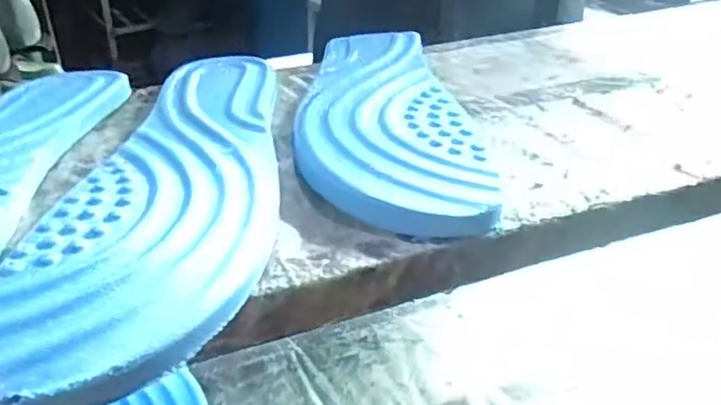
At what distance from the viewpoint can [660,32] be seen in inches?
16.67

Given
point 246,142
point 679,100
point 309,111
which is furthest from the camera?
point 679,100

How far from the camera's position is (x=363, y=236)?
0.226 meters

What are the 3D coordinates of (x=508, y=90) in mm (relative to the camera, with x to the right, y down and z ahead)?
(78, -59, 334)

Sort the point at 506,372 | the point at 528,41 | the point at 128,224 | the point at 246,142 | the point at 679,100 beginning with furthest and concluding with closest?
1. the point at 506,372
2. the point at 528,41
3. the point at 679,100
4. the point at 246,142
5. the point at 128,224

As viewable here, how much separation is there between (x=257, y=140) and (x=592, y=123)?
6.15 inches

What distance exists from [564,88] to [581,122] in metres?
0.043

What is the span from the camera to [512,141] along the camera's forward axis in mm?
282

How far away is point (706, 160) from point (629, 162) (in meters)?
0.030

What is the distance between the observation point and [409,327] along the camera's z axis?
483mm

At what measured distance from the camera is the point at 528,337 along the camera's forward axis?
0.490 m

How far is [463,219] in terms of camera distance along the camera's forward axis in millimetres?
223

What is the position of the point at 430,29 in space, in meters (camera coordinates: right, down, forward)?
(0.081, -0.198, 0.720)

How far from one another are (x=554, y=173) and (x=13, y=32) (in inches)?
22.39

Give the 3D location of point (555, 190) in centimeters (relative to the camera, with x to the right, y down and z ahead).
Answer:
(7.6, -0.5, 25.1)

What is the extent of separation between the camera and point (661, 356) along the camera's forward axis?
1.563 feet

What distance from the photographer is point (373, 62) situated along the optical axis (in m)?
0.351

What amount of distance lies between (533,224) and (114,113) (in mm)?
207

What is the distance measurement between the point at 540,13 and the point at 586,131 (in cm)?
51.3

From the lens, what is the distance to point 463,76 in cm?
35.2

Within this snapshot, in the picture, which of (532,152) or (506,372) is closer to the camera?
(532,152)

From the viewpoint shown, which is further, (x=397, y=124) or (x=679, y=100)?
(x=679, y=100)

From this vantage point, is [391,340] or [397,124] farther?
[391,340]
